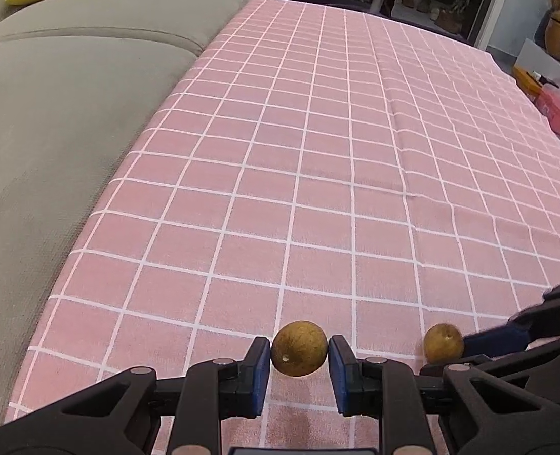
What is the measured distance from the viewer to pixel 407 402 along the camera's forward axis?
0.07 m

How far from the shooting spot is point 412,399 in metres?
0.08

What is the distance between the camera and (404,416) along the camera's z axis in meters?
0.07

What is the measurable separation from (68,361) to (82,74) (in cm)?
40.6

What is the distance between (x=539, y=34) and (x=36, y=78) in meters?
2.81

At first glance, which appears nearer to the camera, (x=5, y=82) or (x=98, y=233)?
(x=98, y=233)

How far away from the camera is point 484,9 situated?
7.282 ft

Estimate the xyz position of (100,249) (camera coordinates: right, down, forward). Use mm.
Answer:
(-126, 14, 242)

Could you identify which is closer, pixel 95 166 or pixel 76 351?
pixel 76 351

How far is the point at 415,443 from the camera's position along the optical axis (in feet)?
0.19

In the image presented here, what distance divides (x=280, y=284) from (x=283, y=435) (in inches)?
3.83

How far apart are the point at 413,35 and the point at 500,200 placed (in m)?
0.58

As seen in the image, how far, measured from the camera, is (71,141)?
1.084 feet

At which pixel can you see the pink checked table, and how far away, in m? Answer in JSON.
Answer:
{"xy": [352, 170], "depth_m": 0.333}

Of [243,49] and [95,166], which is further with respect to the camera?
[243,49]

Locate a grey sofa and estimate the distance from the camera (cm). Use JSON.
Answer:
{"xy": [24, 146], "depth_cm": 31.2}

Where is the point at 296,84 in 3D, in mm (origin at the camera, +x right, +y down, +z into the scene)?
(19, -180, 448)

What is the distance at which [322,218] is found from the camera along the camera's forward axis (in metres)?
0.29

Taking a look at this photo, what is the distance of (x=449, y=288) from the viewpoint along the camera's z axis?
0.26 metres
